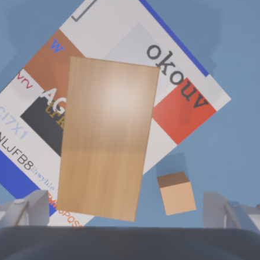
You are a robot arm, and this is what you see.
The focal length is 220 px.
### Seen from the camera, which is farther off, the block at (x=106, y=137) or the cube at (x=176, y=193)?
cube

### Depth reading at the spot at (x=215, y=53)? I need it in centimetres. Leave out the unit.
19.3

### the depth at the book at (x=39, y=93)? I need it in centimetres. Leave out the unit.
16.6

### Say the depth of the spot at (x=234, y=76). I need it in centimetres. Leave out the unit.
19.6

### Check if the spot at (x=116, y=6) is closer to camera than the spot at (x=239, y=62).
Yep

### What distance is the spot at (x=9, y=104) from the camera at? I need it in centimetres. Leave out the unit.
16.7

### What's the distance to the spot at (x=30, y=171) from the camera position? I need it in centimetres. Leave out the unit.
17.6

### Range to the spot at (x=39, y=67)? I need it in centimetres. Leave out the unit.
16.2

